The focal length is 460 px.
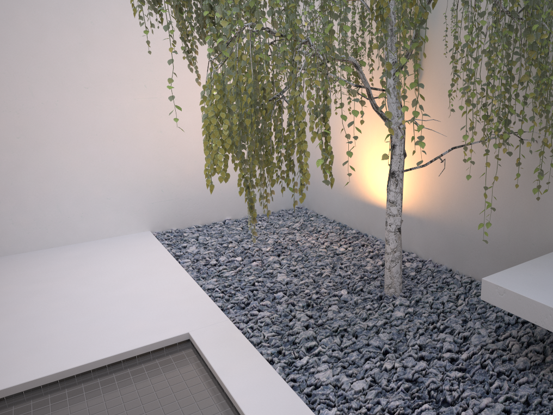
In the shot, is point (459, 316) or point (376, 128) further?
point (376, 128)

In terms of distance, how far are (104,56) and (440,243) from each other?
3.00m

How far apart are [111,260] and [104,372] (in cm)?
155

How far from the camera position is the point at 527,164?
2.30 meters

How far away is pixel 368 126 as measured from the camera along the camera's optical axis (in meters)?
3.69

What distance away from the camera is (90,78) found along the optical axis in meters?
4.14

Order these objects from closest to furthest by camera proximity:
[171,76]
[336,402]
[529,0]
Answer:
1. [529,0]
2. [336,402]
3. [171,76]

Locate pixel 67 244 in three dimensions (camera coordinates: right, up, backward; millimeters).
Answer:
(-1628, -318, -4304)

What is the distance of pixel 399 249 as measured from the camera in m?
2.64

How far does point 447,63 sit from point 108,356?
2.44 m

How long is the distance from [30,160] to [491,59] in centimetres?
344

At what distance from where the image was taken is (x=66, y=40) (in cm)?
404

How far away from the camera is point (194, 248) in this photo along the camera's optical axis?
3.96 metres

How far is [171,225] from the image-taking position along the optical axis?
459 cm

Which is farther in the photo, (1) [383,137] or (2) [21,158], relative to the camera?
(2) [21,158]

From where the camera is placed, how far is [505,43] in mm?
1622

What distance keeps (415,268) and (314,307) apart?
0.86 meters

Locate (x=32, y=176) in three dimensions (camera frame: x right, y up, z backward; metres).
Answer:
(-1.78, 0.21, -4.13)

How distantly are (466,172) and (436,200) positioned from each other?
14.2 inches

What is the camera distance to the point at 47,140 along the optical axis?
4.12m

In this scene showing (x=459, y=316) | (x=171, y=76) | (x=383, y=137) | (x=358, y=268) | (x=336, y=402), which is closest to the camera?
(x=336, y=402)

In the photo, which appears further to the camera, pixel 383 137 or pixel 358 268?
pixel 383 137

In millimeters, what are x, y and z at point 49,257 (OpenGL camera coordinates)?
(-1645, -392, -4035)
